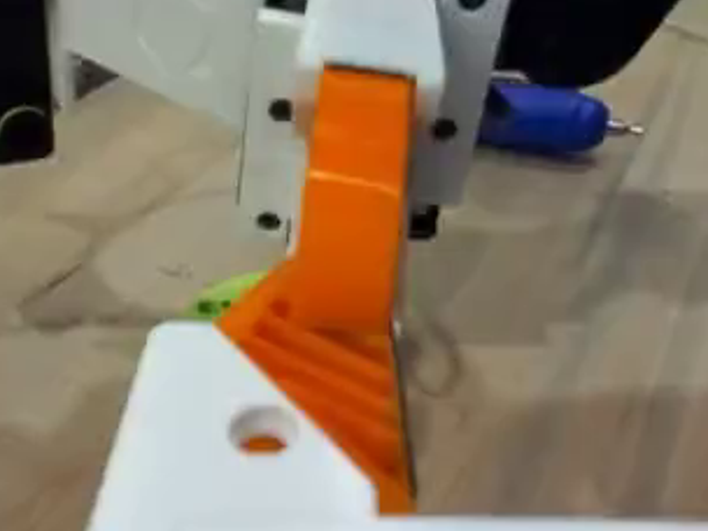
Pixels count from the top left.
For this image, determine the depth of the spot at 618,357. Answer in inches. Estimated at 16.0 in.
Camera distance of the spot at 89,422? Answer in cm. It's about 35.4 cm away.
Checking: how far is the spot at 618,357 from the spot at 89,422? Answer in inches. ~9.5 in
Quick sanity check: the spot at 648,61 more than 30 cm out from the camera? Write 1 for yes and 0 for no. 1
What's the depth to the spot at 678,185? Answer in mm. It's roughly 535 mm from the lens.
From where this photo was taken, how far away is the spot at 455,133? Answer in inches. Around 9.1 in.
